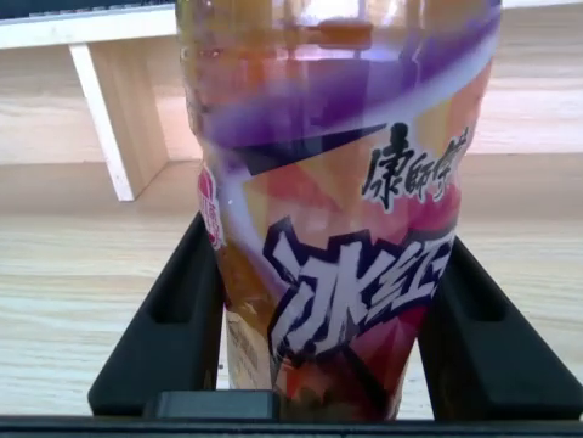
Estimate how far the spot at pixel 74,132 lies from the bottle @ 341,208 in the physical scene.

Around 529 millimetres, point to point.

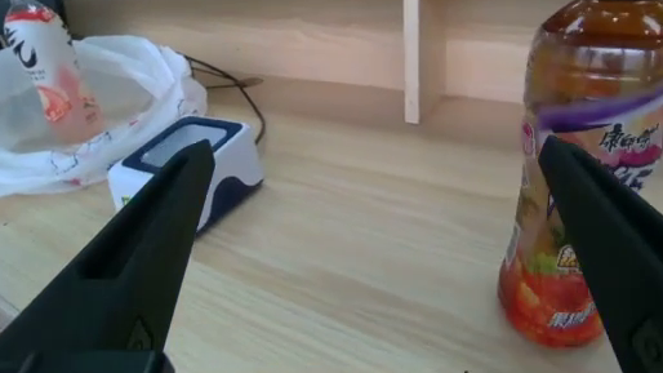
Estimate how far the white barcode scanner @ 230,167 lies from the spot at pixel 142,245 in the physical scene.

Around 323 millimetres, point to point.

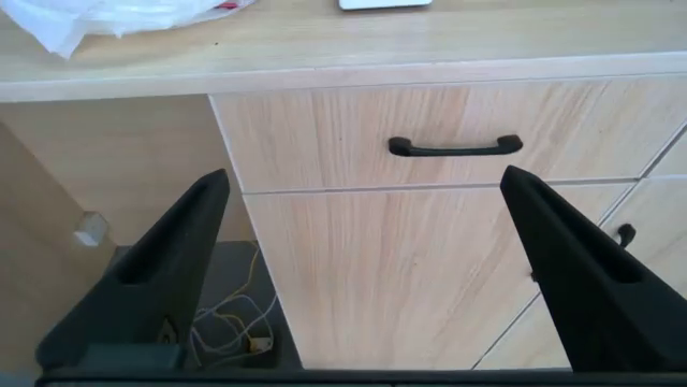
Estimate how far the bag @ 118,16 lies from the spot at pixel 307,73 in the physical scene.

Around 173 millimetres, point to point.

